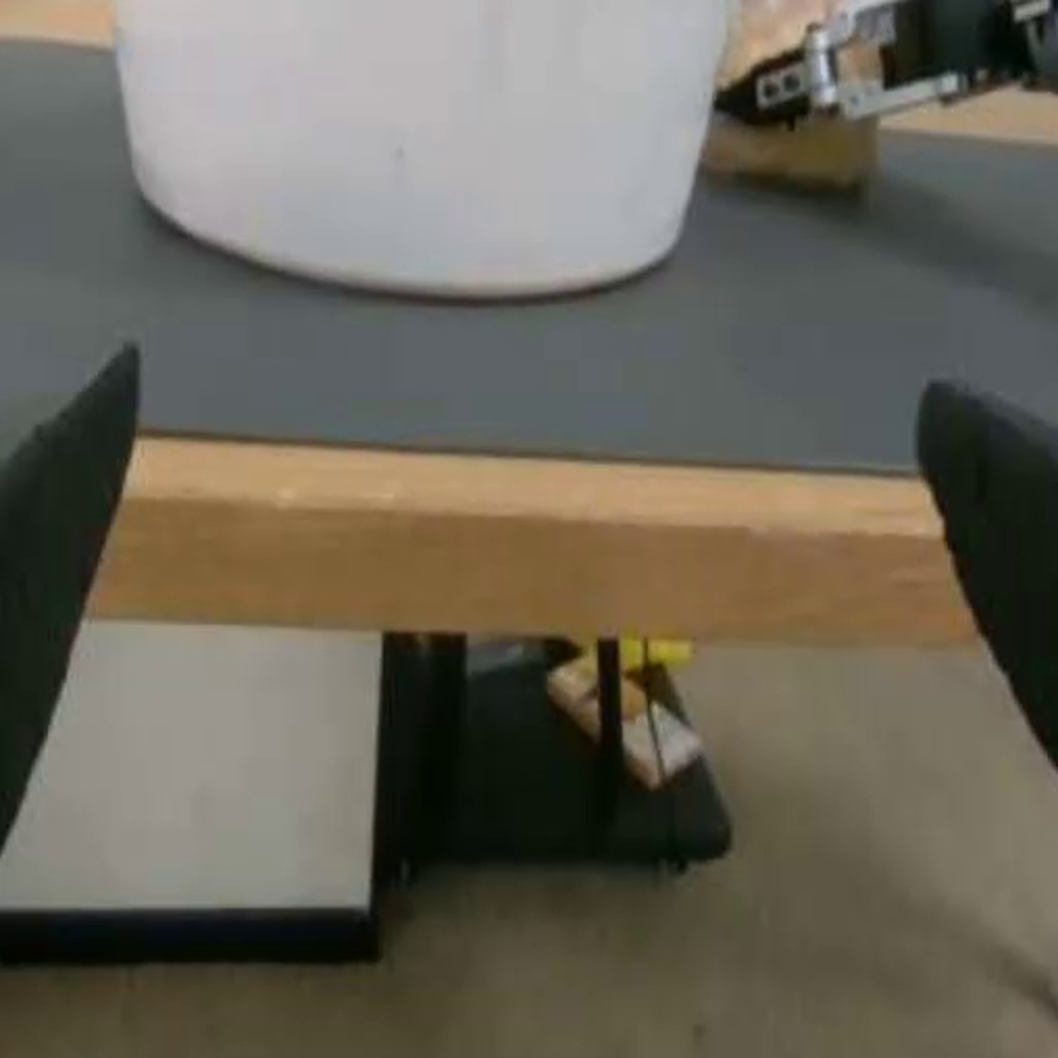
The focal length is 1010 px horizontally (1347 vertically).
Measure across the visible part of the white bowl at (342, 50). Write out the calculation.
True size ~ 17.8 cm
Edge pixels: (119, 30), (710, 84)
Size in pixels = sqrt((710 - 119)**2 + (84 - 30)**2) = 593 px
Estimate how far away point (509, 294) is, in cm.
29.9
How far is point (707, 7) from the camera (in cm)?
29.4
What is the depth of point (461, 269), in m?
0.29
